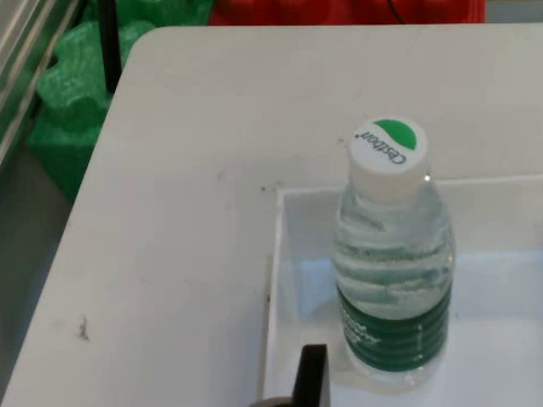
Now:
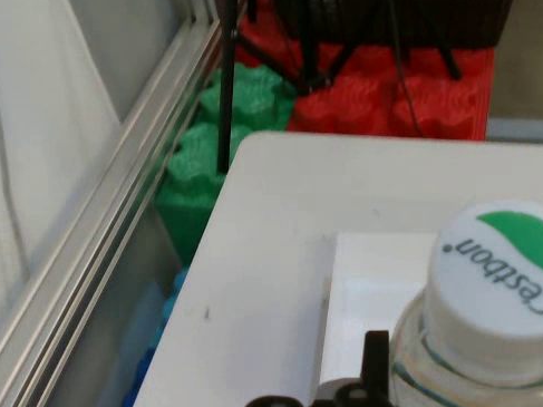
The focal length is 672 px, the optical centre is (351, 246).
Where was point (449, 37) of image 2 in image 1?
out of view
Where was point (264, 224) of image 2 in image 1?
[172, 172]
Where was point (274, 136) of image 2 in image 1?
[183, 33]
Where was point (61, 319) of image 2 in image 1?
out of view
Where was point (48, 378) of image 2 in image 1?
out of view
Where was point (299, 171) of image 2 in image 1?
[221, 84]
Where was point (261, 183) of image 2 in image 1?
[165, 107]
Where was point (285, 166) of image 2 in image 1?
[201, 78]
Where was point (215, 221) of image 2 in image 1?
[97, 171]
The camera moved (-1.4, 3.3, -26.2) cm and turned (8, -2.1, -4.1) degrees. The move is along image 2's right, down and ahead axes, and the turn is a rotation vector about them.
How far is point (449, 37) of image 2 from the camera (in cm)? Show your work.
Same point in image 1: out of view, so can't triangulate
Depth ≈ 106.8 cm
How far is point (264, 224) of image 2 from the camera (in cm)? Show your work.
Same point in image 1: (172, 172)
Lens distortion: small
Without the rotation = (172, 172) rotated by (-8, 2.1, 4.1) degrees = (202, 255)
Shift in x = 202 − 264 = -62 px
Pixels from centre = 202 − 351 = -149 px
Depth = (focal length × move right − pixels from centre × move ahead) ÷ shift = (672 × (-1.4) − (-149) × (-26.2)) ÷ (-62) = (-940.8 − 3903.8) ÷ (-62) = -4844.6 ÷ (-62) = 78.1 cm
